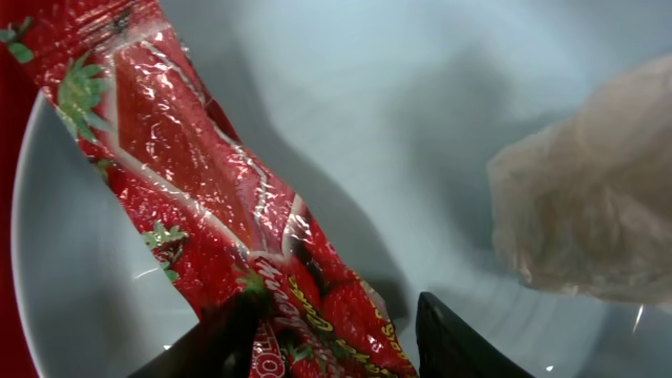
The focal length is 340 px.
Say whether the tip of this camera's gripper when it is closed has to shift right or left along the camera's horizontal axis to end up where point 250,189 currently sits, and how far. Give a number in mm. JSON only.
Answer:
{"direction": "left", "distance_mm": 19}

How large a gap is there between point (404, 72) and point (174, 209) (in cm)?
7.2

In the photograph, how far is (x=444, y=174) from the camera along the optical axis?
0.339ft

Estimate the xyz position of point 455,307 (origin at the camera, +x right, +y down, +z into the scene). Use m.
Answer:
(0.037, 0.037, 0.107)

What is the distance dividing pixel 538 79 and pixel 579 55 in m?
0.012

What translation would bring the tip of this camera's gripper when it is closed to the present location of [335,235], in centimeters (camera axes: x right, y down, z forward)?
(0.0, -2.0, 0.6)

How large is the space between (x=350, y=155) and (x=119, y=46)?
0.206 feet

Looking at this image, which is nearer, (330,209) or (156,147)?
(156,147)

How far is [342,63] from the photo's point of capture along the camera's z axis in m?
0.098

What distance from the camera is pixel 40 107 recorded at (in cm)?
7.8

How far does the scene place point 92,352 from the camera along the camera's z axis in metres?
0.089

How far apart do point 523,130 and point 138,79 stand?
104 mm

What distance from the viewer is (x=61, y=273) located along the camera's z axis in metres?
0.085

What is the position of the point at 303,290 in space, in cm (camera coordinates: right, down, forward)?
(-0.8, 2.5, 8.4)

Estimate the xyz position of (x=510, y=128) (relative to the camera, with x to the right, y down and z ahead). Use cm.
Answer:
(5.2, -1.8, 10.2)

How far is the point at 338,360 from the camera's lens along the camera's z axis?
0.301ft

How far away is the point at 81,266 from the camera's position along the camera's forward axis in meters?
0.089

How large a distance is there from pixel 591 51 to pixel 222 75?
10.5cm

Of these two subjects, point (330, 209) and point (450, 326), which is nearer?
point (450, 326)

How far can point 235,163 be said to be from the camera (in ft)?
0.259

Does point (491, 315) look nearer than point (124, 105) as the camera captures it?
No

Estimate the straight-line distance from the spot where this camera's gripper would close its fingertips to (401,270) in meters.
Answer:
0.025

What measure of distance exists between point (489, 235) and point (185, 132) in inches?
3.58

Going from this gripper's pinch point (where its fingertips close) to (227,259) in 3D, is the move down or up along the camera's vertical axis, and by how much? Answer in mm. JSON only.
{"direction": "up", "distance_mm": 17}

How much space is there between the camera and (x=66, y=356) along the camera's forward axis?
0.085m
